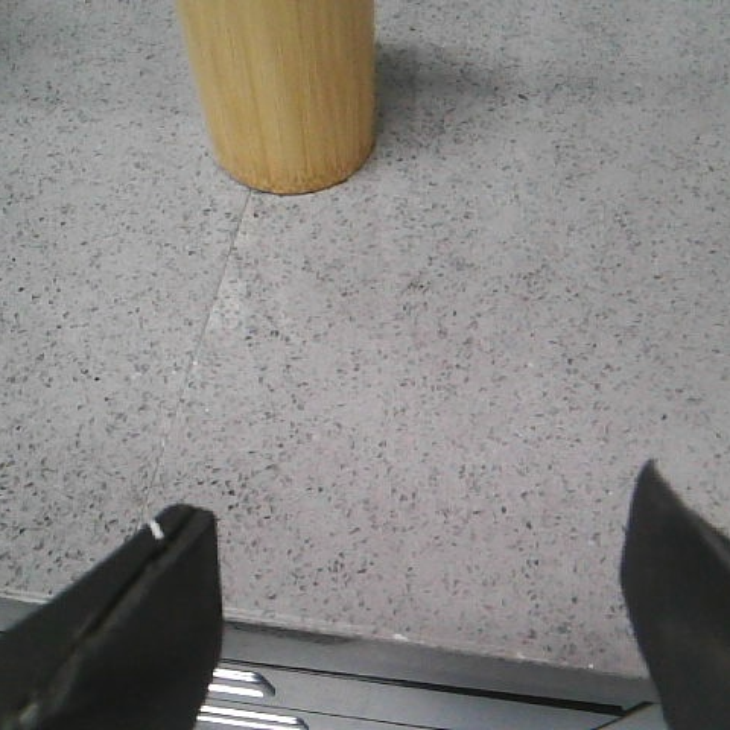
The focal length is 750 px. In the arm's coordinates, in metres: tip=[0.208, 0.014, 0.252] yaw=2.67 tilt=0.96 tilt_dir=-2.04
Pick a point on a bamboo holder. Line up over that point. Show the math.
Bamboo holder: at (280, 67)
Spot straight below the gripper: (424, 710)
Offset right in the image ≈ -0.049 m
Offset up in the image ≈ 0.215 m
Image right, in the arm's axes = (cos(yaw), sin(yaw)) = (cos(2.67), sin(2.67)) = (-0.891, 0.454)
Image up, in the arm's axes = (-sin(yaw), cos(yaw)) = (-0.454, -0.891)
Move = offset right × image right + offset up × image up = -0.049 × (-0.891, 0.454) + 0.215 × (-0.454, -0.891) = (-0.054, -0.214) m
Goal = tip + move = (0.208, 0.014) + (-0.054, -0.214) = (0.154, -0.200) m
Length of the move = √((-0.054)² + (-0.214)²) = 0.221 m
Lined up to begin with (within 0.02 m)? 0.221 ≥ 0.02, so no
